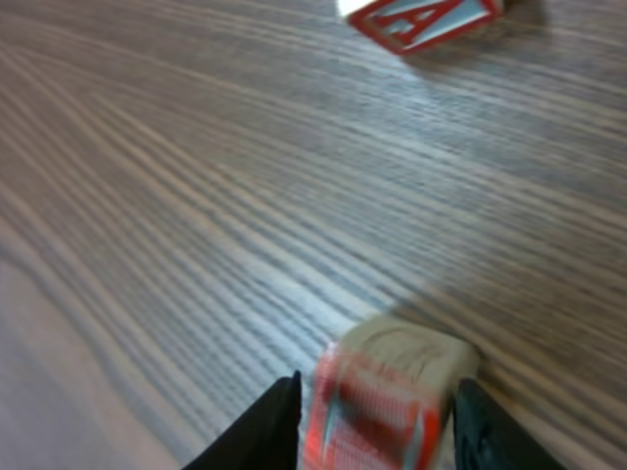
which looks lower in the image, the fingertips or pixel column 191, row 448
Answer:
In the image, pixel column 191, row 448 appears lower than the fingertips.
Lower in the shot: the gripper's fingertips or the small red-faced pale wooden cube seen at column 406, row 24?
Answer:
The gripper's fingertips are lower in the shot.
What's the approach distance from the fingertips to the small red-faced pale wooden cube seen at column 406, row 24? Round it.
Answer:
The small red-faced pale wooden cube seen at column 406, row 24 is 4 centimeters ahead.
